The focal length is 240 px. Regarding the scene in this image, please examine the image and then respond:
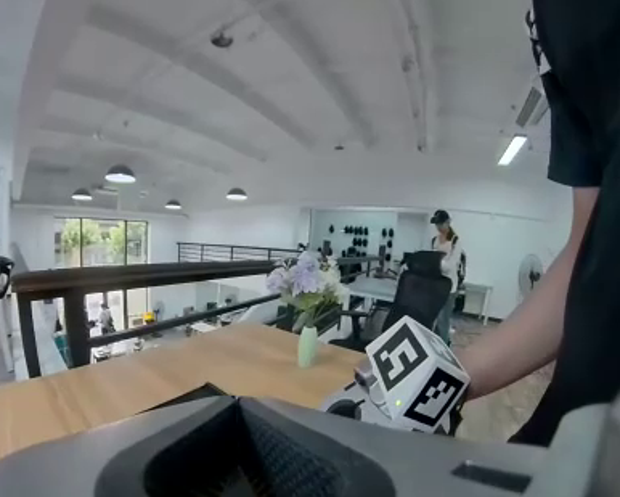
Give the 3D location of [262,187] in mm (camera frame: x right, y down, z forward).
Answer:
(-1124, -1539, 5975)

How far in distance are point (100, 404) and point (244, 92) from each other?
4.276 m

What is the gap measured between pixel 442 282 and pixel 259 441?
1640 millimetres

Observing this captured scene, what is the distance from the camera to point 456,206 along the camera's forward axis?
15.804ft

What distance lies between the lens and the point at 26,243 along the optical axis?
300.7 cm

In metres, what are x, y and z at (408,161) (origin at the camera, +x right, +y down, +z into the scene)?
(2.091, -1.797, 5.137)

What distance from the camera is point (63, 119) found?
8.326 ft

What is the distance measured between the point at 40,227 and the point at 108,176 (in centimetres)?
276.1

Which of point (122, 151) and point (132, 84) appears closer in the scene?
point (132, 84)

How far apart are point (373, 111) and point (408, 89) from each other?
0.986 meters

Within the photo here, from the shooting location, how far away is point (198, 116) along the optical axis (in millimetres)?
3910

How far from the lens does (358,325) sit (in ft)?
6.028

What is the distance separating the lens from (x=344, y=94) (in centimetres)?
369.7

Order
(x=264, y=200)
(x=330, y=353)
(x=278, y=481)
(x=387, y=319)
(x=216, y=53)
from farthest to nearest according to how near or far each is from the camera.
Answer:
1. (x=264, y=200)
2. (x=216, y=53)
3. (x=387, y=319)
4. (x=330, y=353)
5. (x=278, y=481)

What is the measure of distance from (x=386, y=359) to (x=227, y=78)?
4.102 meters

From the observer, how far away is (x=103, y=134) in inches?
129.08

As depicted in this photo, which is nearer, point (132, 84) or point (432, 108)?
point (132, 84)

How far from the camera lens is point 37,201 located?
3229 mm

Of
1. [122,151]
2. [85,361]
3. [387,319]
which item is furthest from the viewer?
[122,151]

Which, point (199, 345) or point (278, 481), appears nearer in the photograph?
point (278, 481)

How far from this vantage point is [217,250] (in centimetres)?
601.7

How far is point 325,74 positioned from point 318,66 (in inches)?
7.65

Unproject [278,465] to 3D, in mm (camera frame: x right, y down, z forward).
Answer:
(-6, 76, 67)
